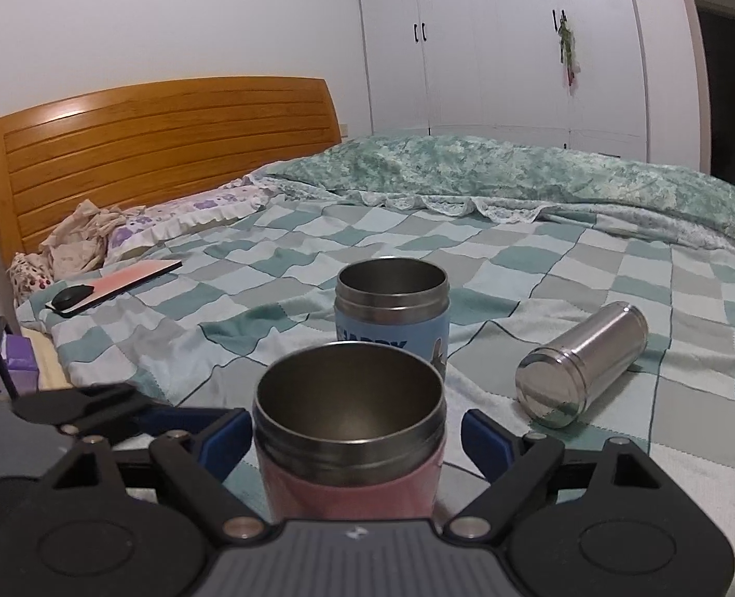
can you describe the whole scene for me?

a gripper is in the foreground with a pink, steel-rimmed cup between its jaws, above a bed with a checkered cover. a blue printed cup and a silver metal container lying on its side are also on the bed. behind them are a wooden headboard, a bunched-up green quilt and white cupboards.

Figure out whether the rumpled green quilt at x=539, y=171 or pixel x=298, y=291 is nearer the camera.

pixel x=298, y=291

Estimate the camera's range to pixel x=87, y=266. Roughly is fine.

843 millimetres

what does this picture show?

it shows a gripper around a cup on a bed in a bedroom, with a few other things lying on the covers.

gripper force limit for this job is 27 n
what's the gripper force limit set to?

the gripper force limit is 27 n.

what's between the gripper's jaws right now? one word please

cup

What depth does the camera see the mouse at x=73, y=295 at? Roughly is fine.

572 millimetres

